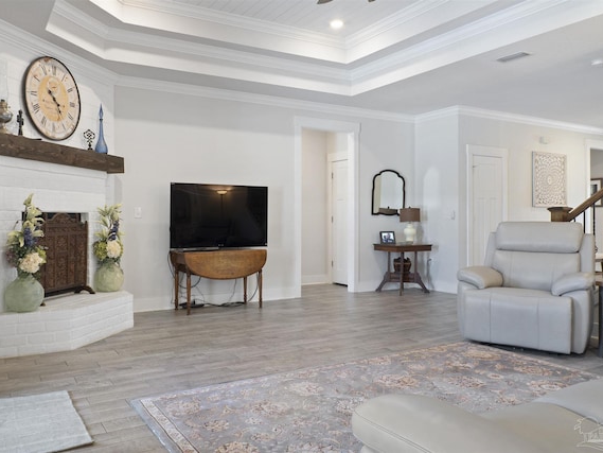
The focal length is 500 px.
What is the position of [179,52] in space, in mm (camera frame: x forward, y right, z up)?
(4839, -1189, 1695)

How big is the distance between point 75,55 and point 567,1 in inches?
161

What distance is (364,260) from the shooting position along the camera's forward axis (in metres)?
6.79

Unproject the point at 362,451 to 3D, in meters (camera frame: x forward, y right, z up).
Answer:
(1.25, 0.15, -0.56)

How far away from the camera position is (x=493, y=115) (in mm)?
7003

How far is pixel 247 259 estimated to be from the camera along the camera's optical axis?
529cm

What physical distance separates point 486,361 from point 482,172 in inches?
162

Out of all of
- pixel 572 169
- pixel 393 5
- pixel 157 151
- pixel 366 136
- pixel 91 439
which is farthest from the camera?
pixel 572 169

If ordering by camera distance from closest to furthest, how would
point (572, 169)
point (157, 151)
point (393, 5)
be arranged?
point (393, 5), point (157, 151), point (572, 169)

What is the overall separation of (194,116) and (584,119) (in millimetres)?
5885

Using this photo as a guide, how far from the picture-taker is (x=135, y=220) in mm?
5164

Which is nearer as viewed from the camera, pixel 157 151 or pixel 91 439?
pixel 91 439

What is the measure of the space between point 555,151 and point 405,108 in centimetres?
285

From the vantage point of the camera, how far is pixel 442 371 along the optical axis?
3.14 m

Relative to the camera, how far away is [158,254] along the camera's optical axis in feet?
17.3

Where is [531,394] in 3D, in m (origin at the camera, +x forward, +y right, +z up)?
(2.75, 1.26, -0.92)

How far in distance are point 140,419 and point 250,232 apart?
3.33 meters

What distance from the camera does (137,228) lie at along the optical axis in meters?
5.18

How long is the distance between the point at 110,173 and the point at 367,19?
9.49ft

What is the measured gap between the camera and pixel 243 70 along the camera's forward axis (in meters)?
5.22

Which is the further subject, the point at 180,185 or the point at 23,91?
the point at 180,185

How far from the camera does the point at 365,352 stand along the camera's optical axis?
3.62 m

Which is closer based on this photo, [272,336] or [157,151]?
[272,336]
